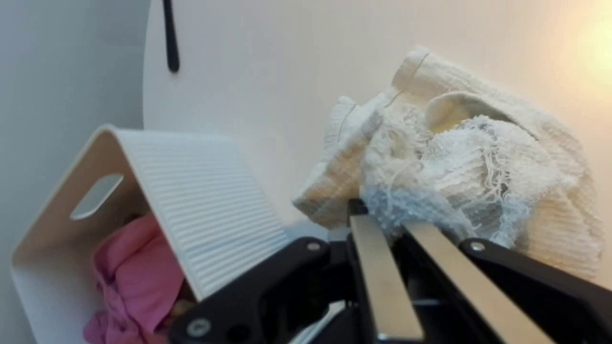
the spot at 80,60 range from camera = 60.4 cm.
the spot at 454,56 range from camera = 31.3 cm.
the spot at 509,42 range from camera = 29.1 cm.
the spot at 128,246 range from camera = 40.1 cm.
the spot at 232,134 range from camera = 45.4 cm.
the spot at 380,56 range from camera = 34.8 cm.
